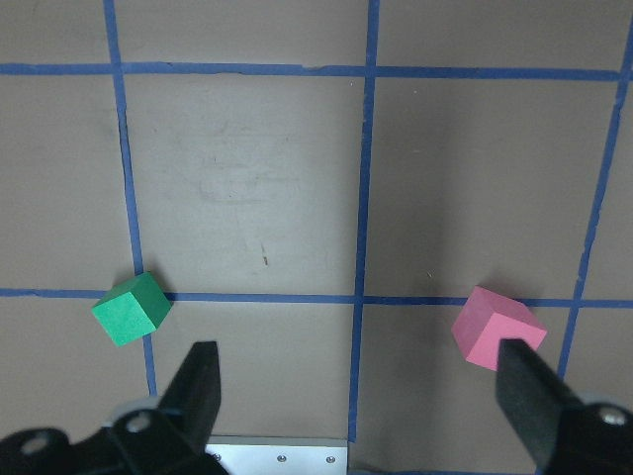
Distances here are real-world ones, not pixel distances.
Please give distance of the point at column 552, row 92 from the point at column 226, row 399. Round it. Write numbers in words.
=> forty-eight centimetres
Judging from the image, how far is the point at column 38, row 175 from the point at column 563, row 324? Round it. Write numbers in words.
=> fifty-eight centimetres
Depth to the point at column 563, row 324, please. Round it. Write numbers in words.
=> fifty-two centimetres
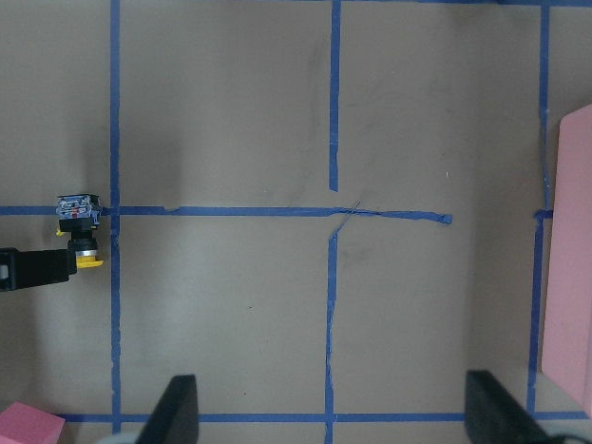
Please give distance of the point at column 246, row 111 from the point at column 409, row 235. Round it. Write numbers in words.
=> twenty-three centimetres
Judging from the image, how far is the point at column 442, row 82 from the point at column 205, row 434? Round it. Write numbers in words.
=> forty-seven centimetres
Depth to the point at column 411, row 28, please. Round it. Write numbers in words.
=> forty-eight centimetres
